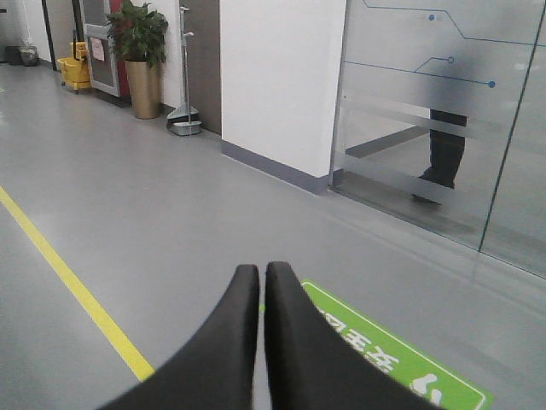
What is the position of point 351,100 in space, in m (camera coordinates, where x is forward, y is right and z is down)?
(2.392, 0.502, -0.485)

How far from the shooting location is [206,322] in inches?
3.31

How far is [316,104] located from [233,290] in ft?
7.818

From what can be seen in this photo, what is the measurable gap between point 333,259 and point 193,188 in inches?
41.53

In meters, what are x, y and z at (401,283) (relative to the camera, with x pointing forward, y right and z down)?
(1.804, 0.588, 0.414)

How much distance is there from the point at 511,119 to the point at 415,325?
0.977 metres

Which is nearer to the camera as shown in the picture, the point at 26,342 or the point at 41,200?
the point at 26,342

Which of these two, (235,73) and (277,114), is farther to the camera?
(235,73)

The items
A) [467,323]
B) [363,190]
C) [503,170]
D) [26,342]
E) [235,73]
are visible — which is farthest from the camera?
[235,73]

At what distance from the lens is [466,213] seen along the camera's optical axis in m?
2.065

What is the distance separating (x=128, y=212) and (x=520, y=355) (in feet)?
6.121

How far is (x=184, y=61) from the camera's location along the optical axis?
3.641m

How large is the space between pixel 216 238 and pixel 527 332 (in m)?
1.337

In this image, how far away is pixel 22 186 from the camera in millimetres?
2542

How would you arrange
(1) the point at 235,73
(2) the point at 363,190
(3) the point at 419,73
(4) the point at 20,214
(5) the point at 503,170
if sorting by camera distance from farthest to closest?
1. (1) the point at 235,73
2. (2) the point at 363,190
3. (4) the point at 20,214
4. (3) the point at 419,73
5. (5) the point at 503,170

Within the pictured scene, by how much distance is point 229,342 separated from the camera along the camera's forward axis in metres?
0.078

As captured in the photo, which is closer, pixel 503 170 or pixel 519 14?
pixel 519 14

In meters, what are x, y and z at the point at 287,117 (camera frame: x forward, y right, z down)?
(2.596, 0.152, -0.422)

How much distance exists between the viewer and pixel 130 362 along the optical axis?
4.478ft

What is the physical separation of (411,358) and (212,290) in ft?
2.528

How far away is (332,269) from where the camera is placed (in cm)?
187.2

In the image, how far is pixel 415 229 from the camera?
2.240m

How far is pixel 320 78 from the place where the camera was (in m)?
2.349
